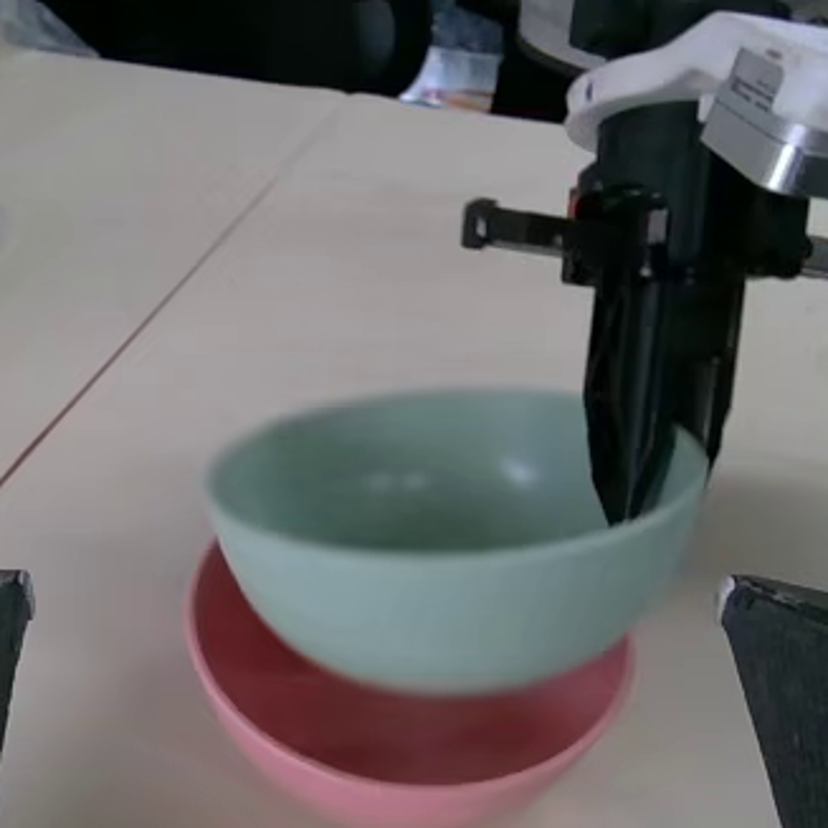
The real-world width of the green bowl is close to 107 mm.
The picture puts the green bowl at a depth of 293 mm.
